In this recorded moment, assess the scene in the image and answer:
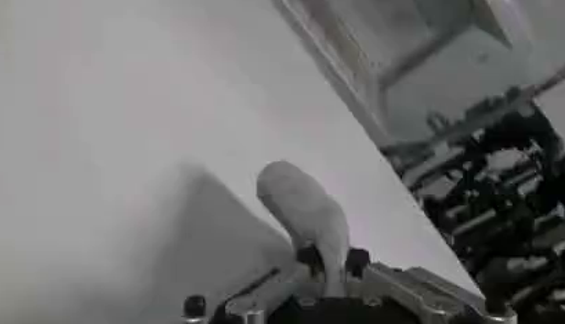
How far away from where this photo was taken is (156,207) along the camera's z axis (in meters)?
0.219

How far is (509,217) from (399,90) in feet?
1.589

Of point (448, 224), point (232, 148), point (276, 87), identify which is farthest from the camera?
point (448, 224)

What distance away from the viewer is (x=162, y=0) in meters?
0.327

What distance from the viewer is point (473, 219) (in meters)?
1.327

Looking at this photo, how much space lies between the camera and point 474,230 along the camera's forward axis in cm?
132.5

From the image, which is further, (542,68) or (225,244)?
(542,68)

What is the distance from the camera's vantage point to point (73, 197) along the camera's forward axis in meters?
0.183

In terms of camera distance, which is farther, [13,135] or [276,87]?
[276,87]

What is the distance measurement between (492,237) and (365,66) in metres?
0.695

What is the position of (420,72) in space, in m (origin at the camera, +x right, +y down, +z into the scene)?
(0.386, -0.251, 1.245)

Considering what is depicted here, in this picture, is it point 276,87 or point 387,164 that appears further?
point 387,164

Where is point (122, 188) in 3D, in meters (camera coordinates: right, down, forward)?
(-0.071, 0.011, 0.206)

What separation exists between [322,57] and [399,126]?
0.525m

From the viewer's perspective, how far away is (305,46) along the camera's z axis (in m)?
0.919

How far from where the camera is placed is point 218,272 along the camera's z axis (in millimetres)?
234

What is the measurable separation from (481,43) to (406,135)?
0.382 m

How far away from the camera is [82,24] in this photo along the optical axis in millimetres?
238

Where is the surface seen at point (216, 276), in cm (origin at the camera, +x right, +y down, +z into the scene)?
(-3.3, 5.7, 23.1)

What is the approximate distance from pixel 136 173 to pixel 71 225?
4.7 cm

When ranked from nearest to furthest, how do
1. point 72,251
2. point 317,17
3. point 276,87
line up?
point 72,251 → point 276,87 → point 317,17

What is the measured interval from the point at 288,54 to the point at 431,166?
820mm

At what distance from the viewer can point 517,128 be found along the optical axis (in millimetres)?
1127
